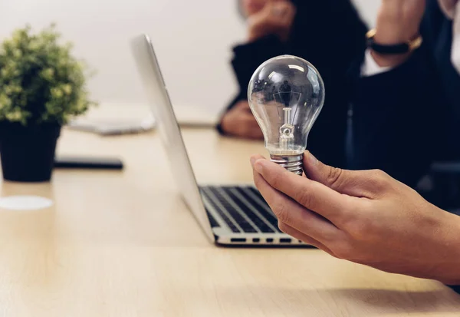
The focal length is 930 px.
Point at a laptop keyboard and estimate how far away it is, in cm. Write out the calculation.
Pixel: (241, 209)
Endpoints: (200, 189), (280, 231)
Size in the image = sqrt((280 - 200)^2 + (231 - 189)^2) = 90 px
Physical size ≈ 9.9 cm
Depth = focal length * physical size / size in the image = 930 * 9.9 / 90 = 102.3 cm
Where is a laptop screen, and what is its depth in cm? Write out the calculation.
Pixel: (169, 129)
Endpoints: (139, 37), (211, 239)
Size in the image = sqrt((211 - 139)^2 + (239 - 37)^2) = 214 px
Physical size ≈ 22.7 cm
Depth = focal length * physical size / size in the image = 930 * 22.7 / 214 = 98.6 cm
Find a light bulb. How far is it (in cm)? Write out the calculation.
Pixel: (286, 107)
Endpoints: (284, 55), (289, 170)
Size in the image = sqrt((289 - 284)^2 + (170 - 55)^2) = 115 px
Physical size ≈ 10.1 cm
Depth = focal length * physical size / size in the image = 930 * 10.1 / 115 = 81.7 cm
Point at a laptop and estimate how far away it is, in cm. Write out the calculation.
Pixel: (206, 200)
Endpoints: (133, 41), (254, 245)
Size in the image = sqrt((254 - 133)^2 + (245 - 41)^2) = 237 px
Physical size ≈ 25.0 cm
Depth = focal length * physical size / size in the image = 930 * 25.0 / 237 = 98.1 cm
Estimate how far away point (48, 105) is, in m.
1.11
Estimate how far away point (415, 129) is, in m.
1.33
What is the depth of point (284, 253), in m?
0.91
